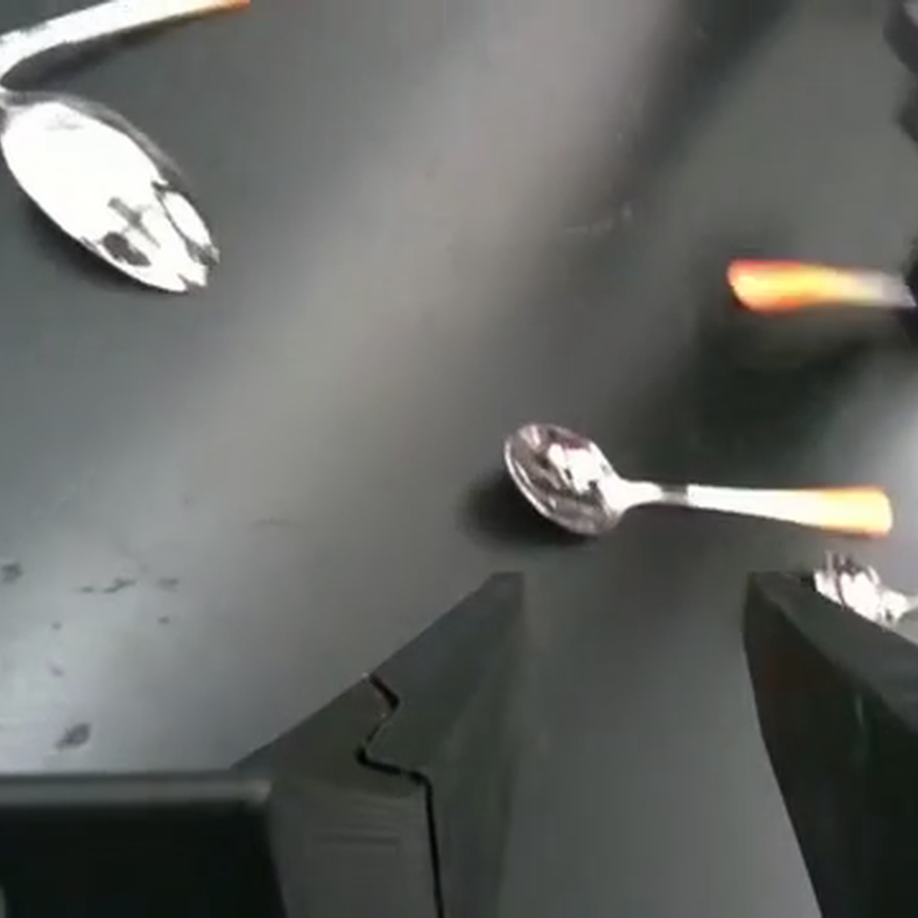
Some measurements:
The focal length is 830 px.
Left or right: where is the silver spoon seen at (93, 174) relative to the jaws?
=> left
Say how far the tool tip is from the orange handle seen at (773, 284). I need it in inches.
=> 11.4 inches
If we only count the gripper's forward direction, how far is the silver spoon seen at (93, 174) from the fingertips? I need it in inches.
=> 6.3 inches
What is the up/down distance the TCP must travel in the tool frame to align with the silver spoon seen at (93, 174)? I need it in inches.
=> 2.1 inches up
